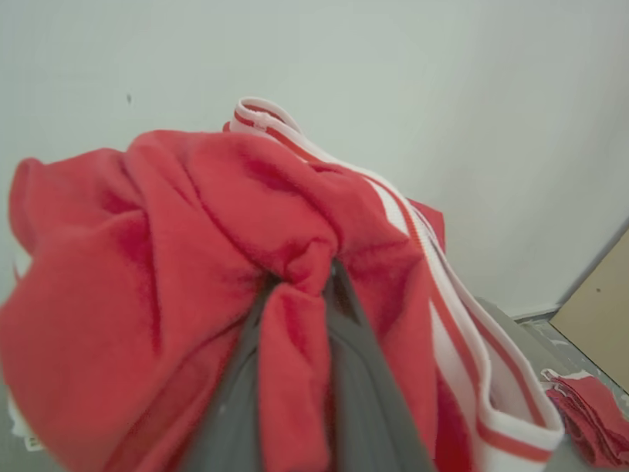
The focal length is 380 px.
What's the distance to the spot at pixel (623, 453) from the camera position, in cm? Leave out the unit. 47.2
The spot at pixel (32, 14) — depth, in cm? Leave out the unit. 34.1
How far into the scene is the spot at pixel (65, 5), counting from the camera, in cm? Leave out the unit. 35.2
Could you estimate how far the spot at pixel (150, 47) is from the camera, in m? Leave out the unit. 0.405
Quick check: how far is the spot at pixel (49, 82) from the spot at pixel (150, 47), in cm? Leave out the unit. 11.0
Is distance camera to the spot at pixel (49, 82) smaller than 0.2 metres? no
